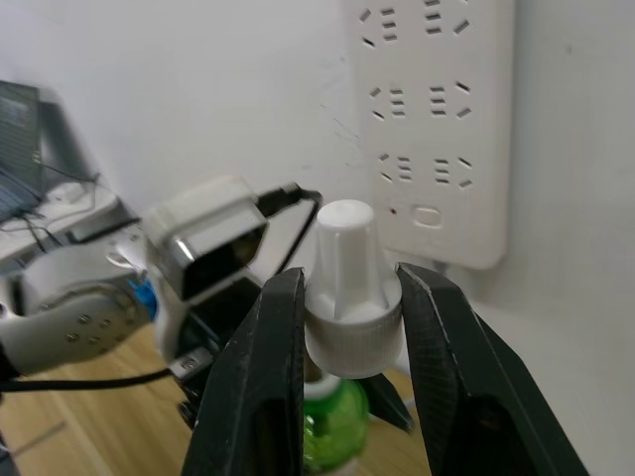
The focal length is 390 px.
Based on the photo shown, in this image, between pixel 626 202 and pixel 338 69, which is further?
pixel 338 69

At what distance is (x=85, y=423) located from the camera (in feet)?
1.23

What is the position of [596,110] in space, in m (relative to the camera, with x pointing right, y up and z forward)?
(0.140, 0.065, 0.191)

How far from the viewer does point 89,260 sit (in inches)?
9.18

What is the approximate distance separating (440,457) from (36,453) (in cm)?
43.9

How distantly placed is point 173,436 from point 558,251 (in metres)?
0.35

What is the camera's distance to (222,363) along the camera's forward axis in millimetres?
66

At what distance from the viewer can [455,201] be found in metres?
0.24

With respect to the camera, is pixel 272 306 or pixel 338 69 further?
pixel 338 69

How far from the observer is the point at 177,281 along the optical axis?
0.16 metres

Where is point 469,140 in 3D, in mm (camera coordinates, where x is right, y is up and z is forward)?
(86, 56, 216)

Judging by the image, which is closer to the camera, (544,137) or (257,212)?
(257,212)

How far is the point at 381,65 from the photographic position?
0.726 ft

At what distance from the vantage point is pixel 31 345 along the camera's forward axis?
21.0 centimetres

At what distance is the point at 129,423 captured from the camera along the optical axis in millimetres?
368

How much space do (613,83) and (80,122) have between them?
0.88 meters

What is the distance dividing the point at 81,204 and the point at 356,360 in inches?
36.39

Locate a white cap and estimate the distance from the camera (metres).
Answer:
[348,284], 0.091 metres
